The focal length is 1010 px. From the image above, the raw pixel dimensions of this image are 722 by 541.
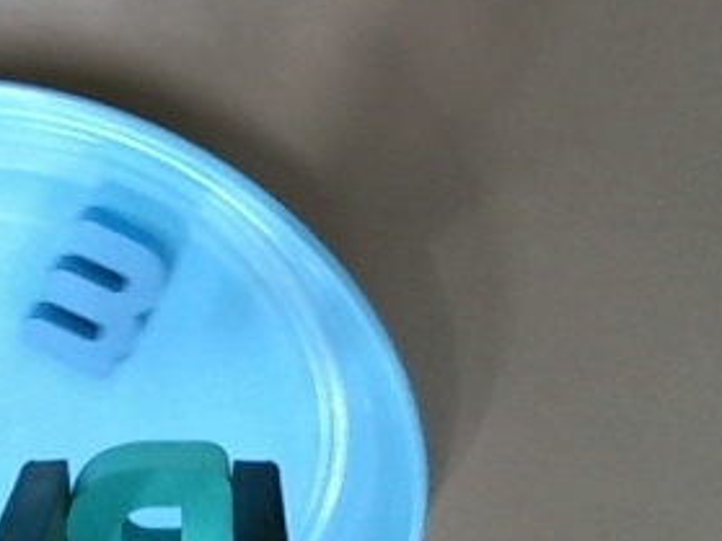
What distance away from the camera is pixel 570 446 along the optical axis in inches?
9.99

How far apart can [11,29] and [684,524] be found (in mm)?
198

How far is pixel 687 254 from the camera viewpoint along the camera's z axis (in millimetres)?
232

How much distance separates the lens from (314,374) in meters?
0.23

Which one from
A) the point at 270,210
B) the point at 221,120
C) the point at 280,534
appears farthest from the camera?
the point at 221,120

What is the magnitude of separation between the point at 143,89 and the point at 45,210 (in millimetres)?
34

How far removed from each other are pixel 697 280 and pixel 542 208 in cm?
3.9

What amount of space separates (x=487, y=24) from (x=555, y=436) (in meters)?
0.10

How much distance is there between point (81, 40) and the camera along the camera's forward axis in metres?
0.20

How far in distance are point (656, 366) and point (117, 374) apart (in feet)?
0.40

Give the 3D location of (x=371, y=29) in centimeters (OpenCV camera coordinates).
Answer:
(0.2, -4.9, 20.4)

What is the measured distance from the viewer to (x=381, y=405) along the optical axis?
22.1cm

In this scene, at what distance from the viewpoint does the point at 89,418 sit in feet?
0.78

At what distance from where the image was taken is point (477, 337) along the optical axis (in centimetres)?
23.9

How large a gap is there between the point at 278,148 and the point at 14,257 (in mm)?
64

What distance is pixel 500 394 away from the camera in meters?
0.25

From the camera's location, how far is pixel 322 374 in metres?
0.23

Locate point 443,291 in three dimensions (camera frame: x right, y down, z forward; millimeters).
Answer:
(18, 4, 233)

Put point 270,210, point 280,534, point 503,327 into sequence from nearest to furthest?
1. point 280,534
2. point 270,210
3. point 503,327

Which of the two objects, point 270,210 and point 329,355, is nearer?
point 270,210

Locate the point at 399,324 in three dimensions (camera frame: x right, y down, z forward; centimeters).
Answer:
(0.8, 1.2, 23.6)

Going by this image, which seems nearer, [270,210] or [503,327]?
[270,210]

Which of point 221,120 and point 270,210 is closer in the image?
point 270,210
